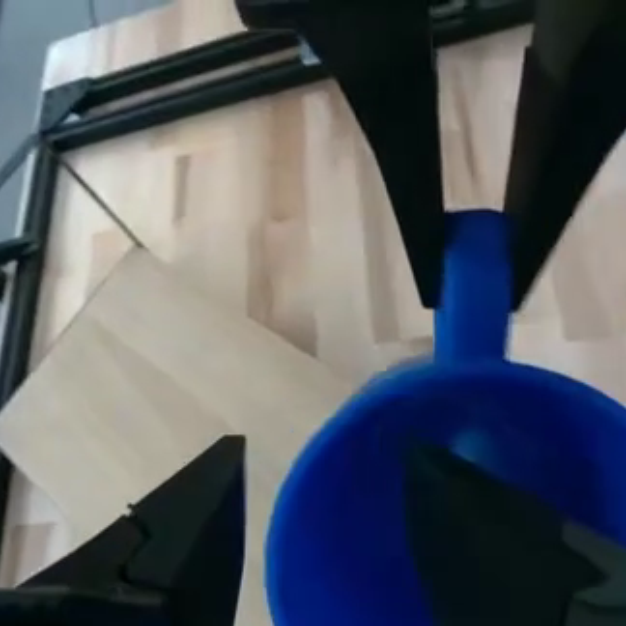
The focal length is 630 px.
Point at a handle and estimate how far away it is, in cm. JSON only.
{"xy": [476, 302], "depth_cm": 13.4}
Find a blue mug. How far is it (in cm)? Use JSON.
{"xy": [526, 422], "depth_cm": 14.0}
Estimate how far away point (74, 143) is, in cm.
66.0
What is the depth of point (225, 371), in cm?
45.6
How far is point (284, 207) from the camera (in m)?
0.546
